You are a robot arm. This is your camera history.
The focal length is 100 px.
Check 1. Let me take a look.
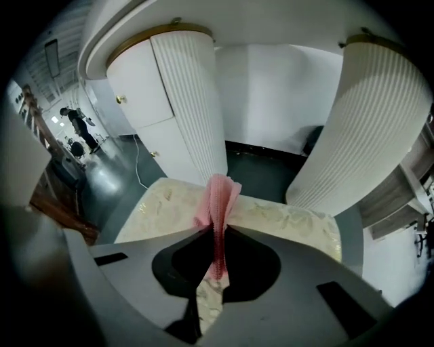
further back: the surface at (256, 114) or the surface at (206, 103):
The surface at (256, 114).
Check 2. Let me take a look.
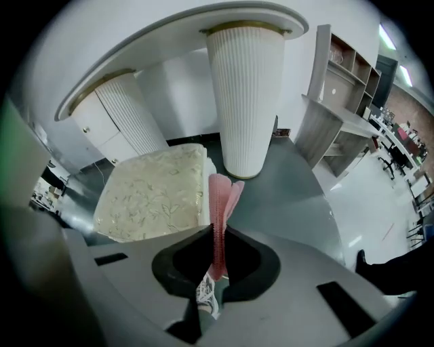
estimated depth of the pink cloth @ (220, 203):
10.2 centimetres.
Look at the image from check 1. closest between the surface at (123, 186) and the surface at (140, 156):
The surface at (123, 186).
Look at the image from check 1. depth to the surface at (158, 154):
37.2 centimetres.
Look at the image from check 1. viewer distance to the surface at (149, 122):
26.0 centimetres.
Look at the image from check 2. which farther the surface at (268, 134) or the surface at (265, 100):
The surface at (268, 134).
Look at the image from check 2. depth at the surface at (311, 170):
64.5 centimetres.
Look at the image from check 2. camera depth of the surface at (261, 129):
39.8 centimetres.
